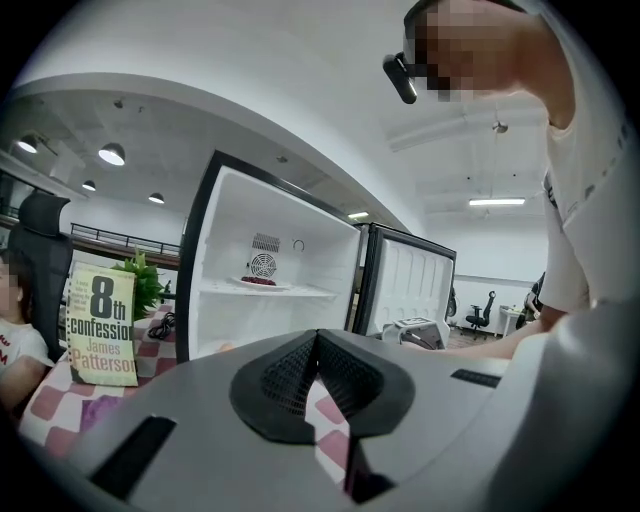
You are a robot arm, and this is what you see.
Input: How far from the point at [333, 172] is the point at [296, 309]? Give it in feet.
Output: about 4.9 feet
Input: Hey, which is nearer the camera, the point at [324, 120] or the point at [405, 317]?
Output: the point at [405, 317]
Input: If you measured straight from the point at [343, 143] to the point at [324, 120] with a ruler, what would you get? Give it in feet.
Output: about 1.1 feet
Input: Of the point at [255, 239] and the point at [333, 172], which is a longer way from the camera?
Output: the point at [333, 172]
